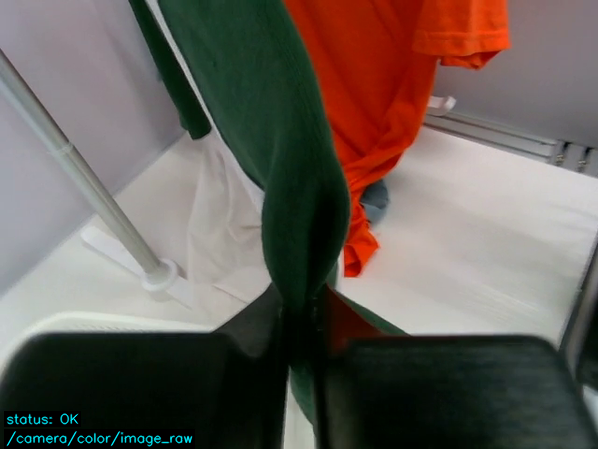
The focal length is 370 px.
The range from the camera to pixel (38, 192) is 583 mm.
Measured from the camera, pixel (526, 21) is 511 mm away.
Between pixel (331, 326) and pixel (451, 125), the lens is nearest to pixel (331, 326).
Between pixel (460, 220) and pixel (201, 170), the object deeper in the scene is pixel (201, 170).
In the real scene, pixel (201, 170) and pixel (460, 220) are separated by 444 mm, point to point.
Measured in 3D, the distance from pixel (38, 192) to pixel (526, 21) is 781 mm.
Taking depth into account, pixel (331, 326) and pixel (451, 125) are 645 mm apart.
